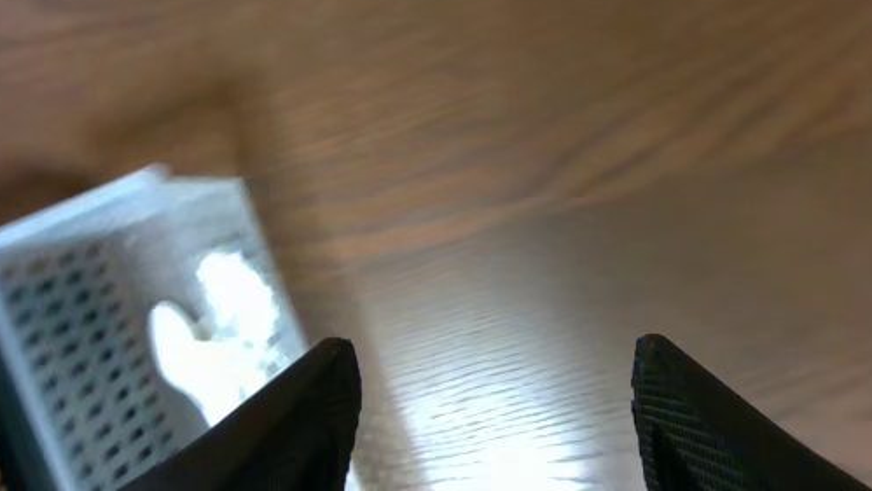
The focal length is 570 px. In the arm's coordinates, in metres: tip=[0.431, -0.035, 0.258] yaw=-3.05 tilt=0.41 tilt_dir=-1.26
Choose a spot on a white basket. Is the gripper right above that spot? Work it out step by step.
White basket: pixel (74, 271)
Spot straight below the gripper: (529, 218)
Gap right in the image: about -0.285 m
Gap up in the image: about -0.034 m
Image right, in the arm's axes = (cos(yaw), sin(yaw)) = (cos(-3.05), sin(-3.05)) = (-0.996, -0.091)
Image up, in the arm's axes = (-sin(yaw), cos(yaw)) = (0.091, -0.996)
Move = gap right * image right + gap up * image up = -0.285 * (-0.996, -0.091) + (-0.034) * (0.091, -0.996) = (0.281, 0.060) m
New position = tip + move = (0.431, -0.035) + (0.281, 0.060) = (0.712, 0.025) m
Distance to move = sqrt(0.281^2 + 0.060^2) = 0.287 m
Lined up (within 0.02 m)? 0.287 >= 0.02, so no
